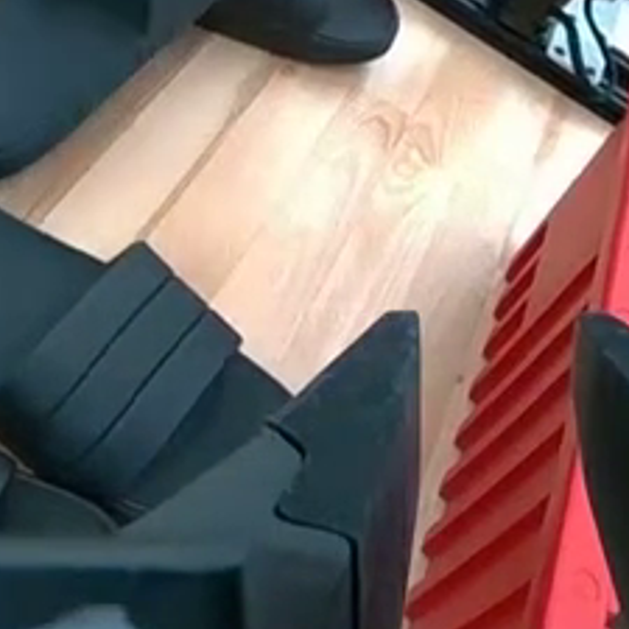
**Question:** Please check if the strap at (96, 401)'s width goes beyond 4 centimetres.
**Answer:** yes

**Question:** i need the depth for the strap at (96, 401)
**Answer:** 14.3 inches

